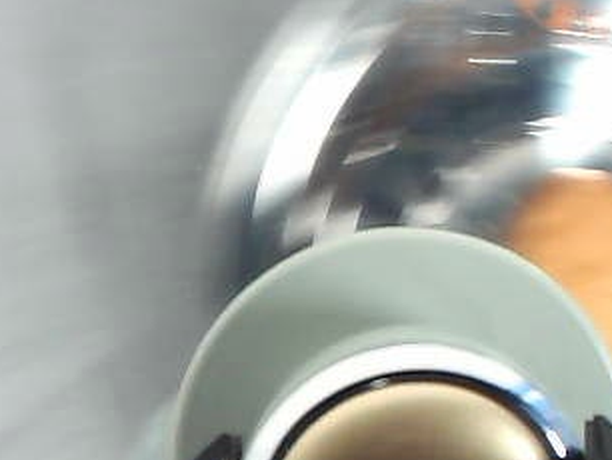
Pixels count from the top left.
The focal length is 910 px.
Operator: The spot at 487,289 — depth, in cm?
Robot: 11.7
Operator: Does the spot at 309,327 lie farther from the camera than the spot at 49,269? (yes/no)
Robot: no
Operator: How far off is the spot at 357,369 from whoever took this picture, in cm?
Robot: 9.2
